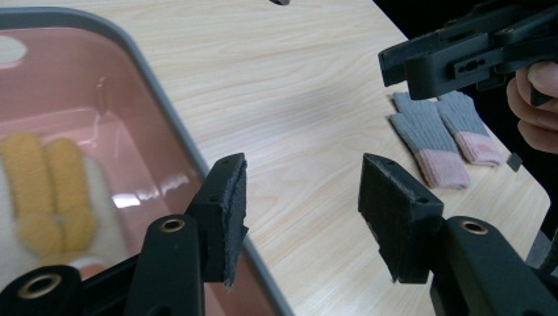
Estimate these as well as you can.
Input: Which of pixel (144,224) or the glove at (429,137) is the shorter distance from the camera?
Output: pixel (144,224)
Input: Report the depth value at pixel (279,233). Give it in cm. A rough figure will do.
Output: about 26 cm
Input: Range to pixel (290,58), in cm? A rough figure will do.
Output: about 39 cm
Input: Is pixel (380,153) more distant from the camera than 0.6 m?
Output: no
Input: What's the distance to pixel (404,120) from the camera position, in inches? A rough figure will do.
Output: about 16 in
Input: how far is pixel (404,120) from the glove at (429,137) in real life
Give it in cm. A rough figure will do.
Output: about 4 cm
